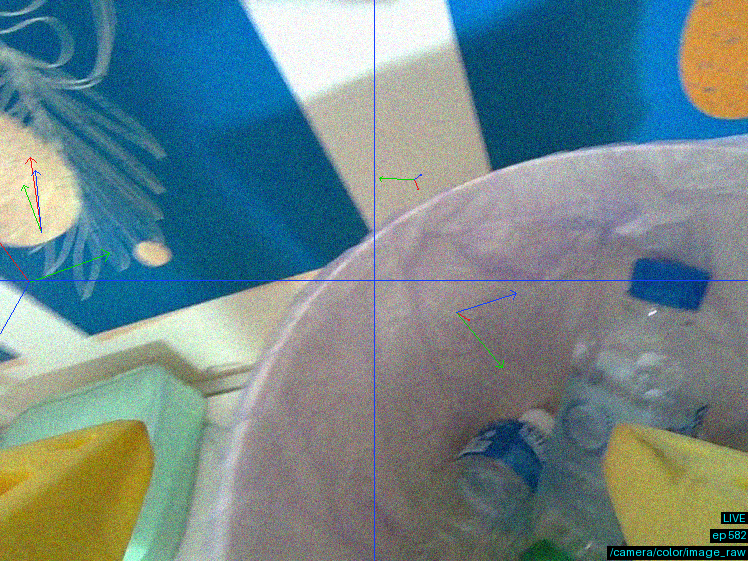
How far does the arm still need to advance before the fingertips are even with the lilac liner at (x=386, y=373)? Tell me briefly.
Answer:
To be level with the lilac liner at (x=386, y=373), the gripper must still advance 12.8 cm.
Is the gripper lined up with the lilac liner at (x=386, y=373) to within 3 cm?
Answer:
no
